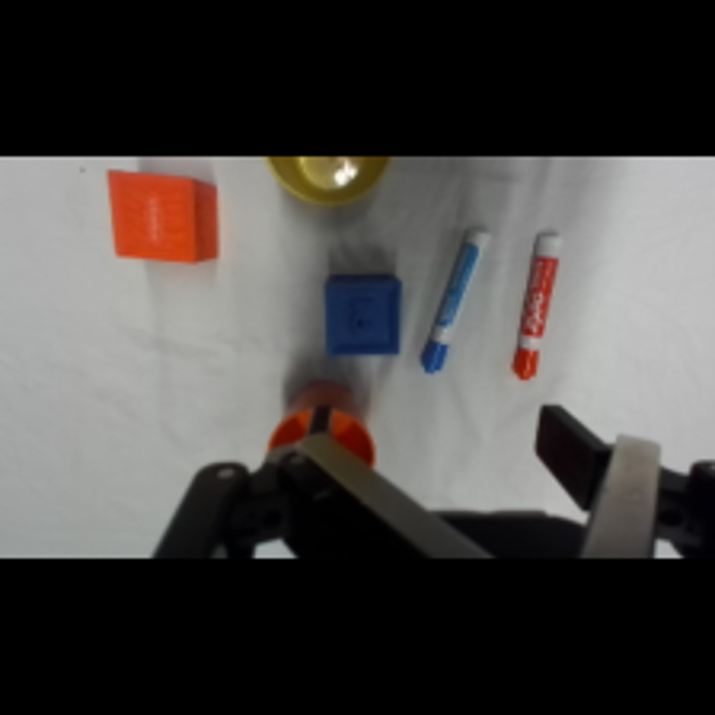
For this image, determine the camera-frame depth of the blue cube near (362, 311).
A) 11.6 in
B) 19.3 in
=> A)
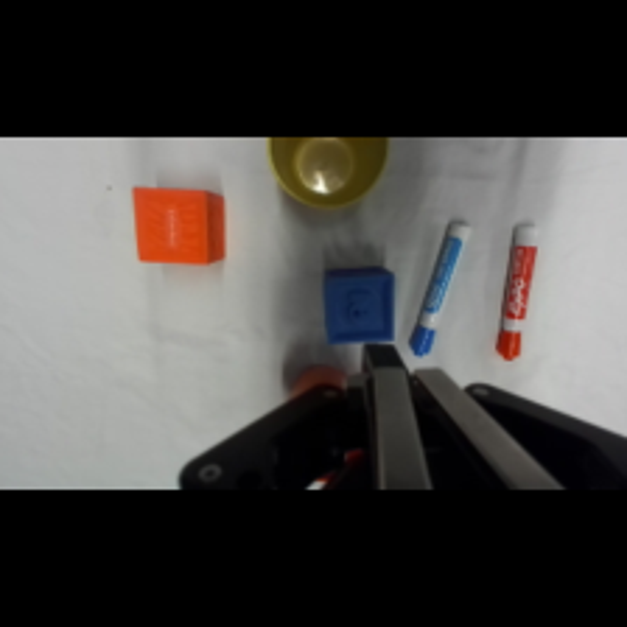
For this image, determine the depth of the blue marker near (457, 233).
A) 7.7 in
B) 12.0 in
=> B)
